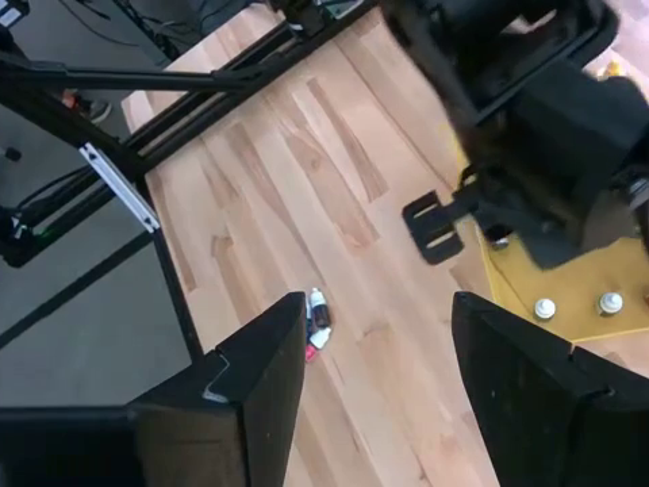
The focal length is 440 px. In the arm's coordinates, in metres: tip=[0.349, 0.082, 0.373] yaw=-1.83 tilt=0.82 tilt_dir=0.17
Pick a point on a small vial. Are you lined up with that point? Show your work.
Small vial: at (545, 306)
Where the gripper would land if it went straight down: (509, 385)
Error right in the picture ≈ 0.043 m
Error up in the picture ≈ 0.070 m
Picture right, in the arm's axes = (cos(yaw), sin(yaw)) = (cos(-1.83), sin(-1.83)) = (-0.256, -0.967)
Picture up, in the arm's axes = (-sin(yaw), cos(yaw)) = (0.967, -0.256)
Move = error right · picture right + error up · picture up = 0.043 · (-0.256, -0.967) + 0.070 · (0.967, -0.256) = (0.057, -0.060) m
Target = tip + move = (0.349, 0.082) + (0.057, -0.060) = (0.406, 0.022) m
Distance to move = √(0.057² + (-0.060)²) = 0.083 m
Lined up (within 0.02 m)? 0.083 ≥ 0.02, so no
